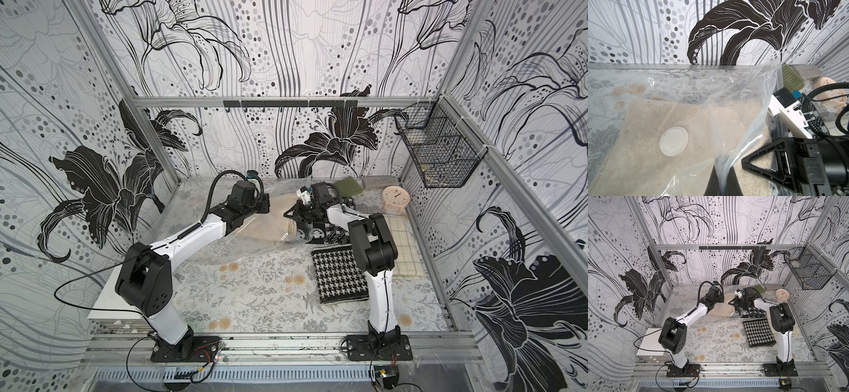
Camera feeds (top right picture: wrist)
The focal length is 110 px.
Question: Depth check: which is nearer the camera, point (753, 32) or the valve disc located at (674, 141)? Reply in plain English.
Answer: The valve disc located at (674, 141) is nearer the lens.

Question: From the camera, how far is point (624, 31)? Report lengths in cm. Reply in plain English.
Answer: That's 29.1 cm.

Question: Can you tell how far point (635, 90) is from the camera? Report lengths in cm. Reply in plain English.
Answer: Approximately 30.6 cm.

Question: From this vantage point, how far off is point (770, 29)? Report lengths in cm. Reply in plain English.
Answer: It's 37.6 cm away.

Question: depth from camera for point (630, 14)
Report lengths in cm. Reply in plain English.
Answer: The depth is 26.7 cm.

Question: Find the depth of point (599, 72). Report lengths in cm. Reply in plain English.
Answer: I'd estimate 30.7 cm.

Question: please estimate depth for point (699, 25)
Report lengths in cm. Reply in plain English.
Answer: 31.8 cm or so.

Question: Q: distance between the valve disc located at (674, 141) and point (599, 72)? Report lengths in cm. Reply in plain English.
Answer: approx 27.5 cm

